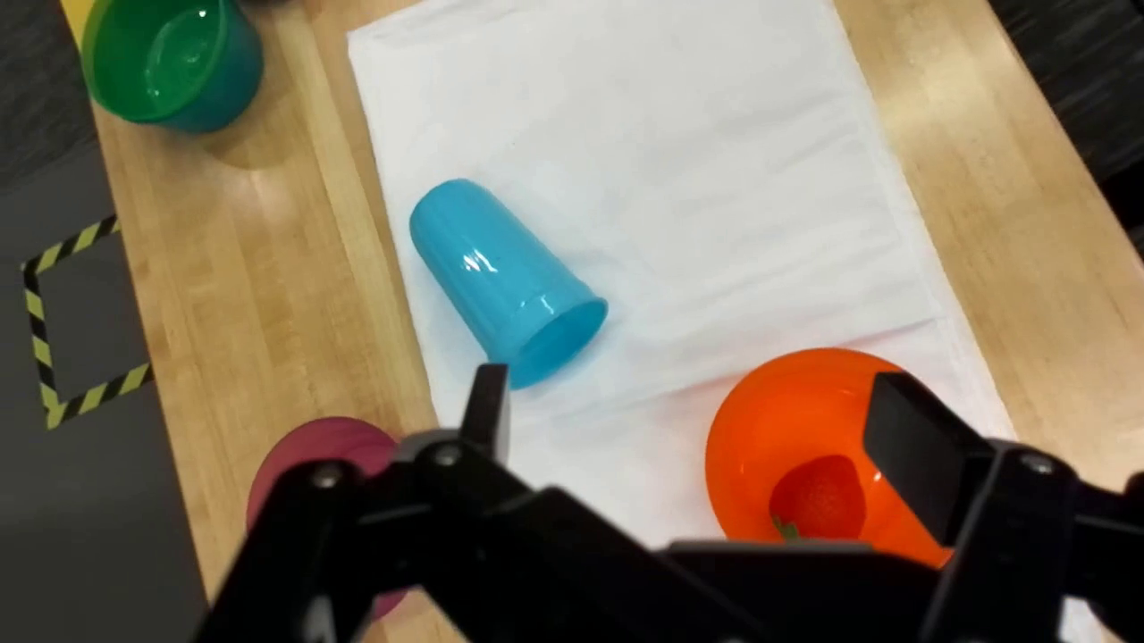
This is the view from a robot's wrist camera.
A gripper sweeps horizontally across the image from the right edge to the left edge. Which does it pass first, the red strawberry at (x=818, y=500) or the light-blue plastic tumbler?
The red strawberry
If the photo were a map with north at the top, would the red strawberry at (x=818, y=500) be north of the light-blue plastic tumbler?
No
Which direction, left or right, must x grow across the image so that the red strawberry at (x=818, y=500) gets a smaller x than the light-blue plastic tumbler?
Left
